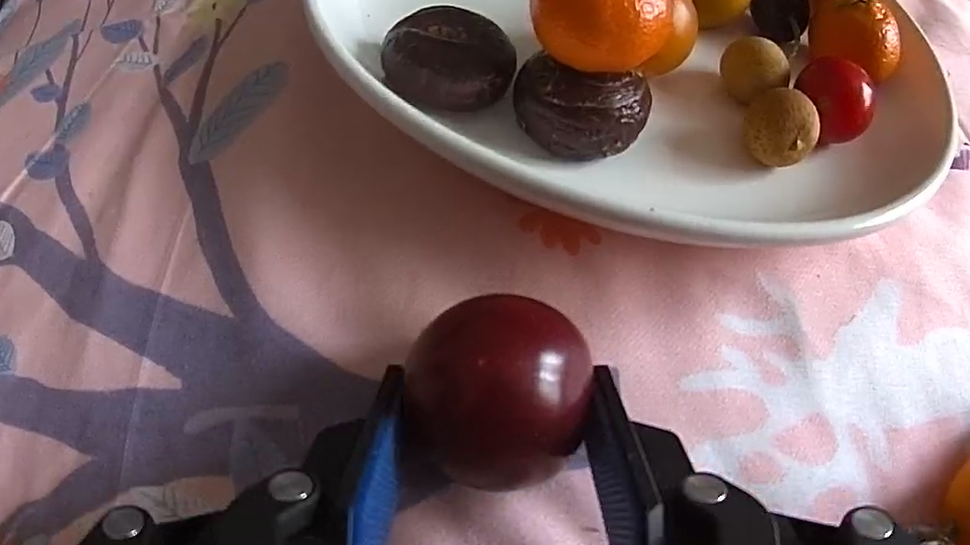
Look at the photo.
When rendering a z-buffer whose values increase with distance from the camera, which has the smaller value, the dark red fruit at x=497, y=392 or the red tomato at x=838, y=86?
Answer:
the dark red fruit
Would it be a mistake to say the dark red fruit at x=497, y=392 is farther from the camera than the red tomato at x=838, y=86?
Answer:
yes
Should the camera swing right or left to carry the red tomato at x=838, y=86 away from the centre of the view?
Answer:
left
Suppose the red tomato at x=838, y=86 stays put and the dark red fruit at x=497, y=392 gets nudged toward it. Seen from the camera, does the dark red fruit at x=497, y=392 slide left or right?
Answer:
right
